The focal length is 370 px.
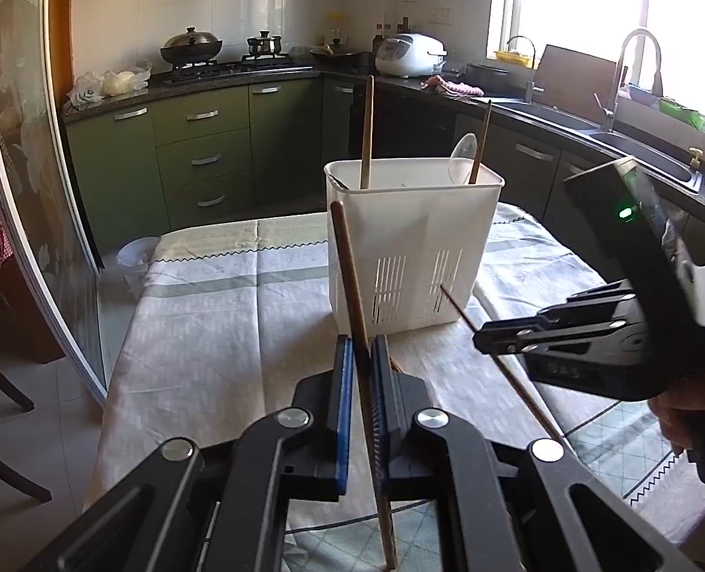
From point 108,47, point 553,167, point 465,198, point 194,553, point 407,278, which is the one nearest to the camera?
point 194,553

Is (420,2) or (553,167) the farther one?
(420,2)

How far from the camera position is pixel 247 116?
156.9 centimetres

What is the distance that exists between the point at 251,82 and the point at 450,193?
5.206 ft

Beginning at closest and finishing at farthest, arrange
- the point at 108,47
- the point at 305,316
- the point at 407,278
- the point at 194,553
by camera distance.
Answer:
the point at 194,553 → the point at 407,278 → the point at 305,316 → the point at 108,47

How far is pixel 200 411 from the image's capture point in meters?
0.28

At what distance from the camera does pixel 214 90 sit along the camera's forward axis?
1405 millimetres

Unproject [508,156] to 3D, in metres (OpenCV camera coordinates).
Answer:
(0.475, -0.387, 0.998)

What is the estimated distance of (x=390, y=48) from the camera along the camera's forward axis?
4.678 ft

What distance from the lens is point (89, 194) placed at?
1.31 m

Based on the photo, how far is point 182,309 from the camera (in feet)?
1.23

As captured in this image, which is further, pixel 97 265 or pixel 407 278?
pixel 97 265

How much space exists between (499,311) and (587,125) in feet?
3.65

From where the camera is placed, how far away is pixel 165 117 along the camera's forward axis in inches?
52.94

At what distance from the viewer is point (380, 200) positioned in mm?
258

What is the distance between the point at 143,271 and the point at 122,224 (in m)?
0.40

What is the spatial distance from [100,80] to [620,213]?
191.7 centimetres

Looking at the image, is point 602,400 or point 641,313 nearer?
point 641,313

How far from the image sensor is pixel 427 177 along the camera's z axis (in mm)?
318

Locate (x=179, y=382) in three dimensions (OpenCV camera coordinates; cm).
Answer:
(-15.5, 8.9, 30.0)

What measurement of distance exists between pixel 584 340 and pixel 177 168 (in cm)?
174.1

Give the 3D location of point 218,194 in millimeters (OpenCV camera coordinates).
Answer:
(-673, -448, 1720)

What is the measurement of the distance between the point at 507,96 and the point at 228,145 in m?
1.28
